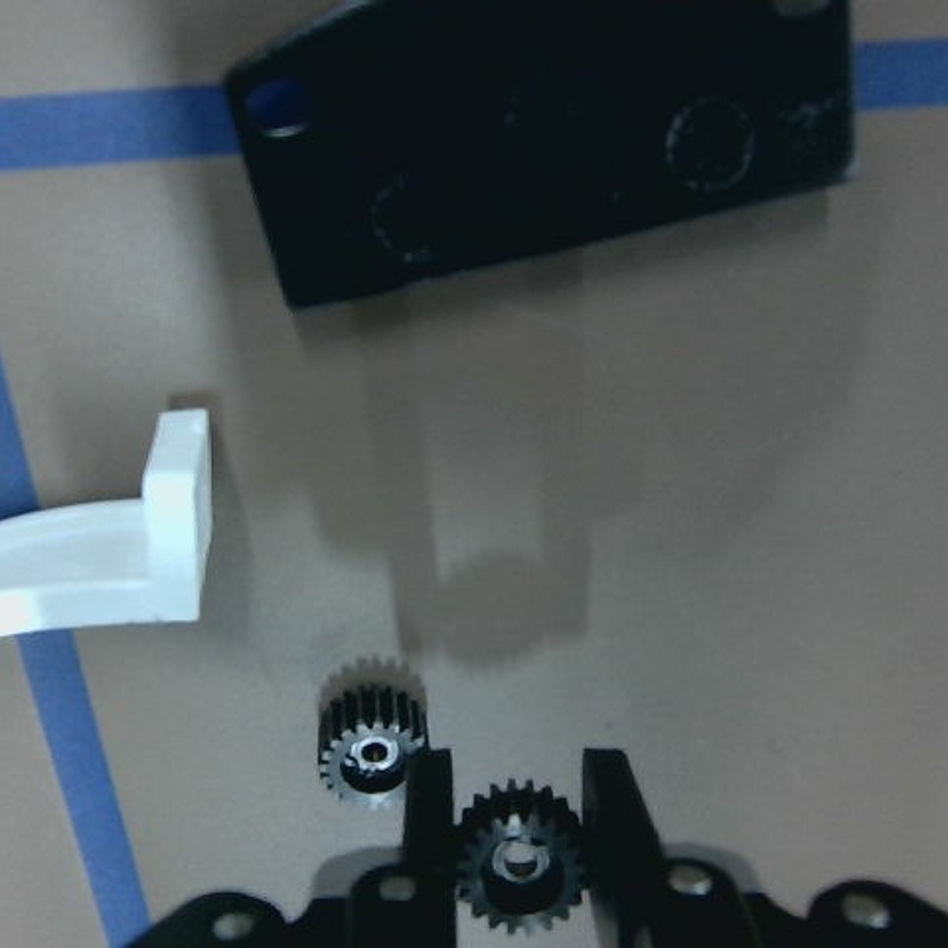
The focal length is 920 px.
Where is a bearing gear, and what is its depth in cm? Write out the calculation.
Position in the image: (372, 725)
Edge pixels: (344, 798), (392, 688)
Size in pixels = √((392 − 344)² + (798 − 688)²) = 120 px
Physical size ≈ 2.3 cm
Distance from the camera = focal length × physical size ÷ size in pixels = 920 × 2.3 ÷ 120 = 17.6 cm
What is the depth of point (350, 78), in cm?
12.6
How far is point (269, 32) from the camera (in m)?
0.132
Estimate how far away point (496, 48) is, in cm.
12.6
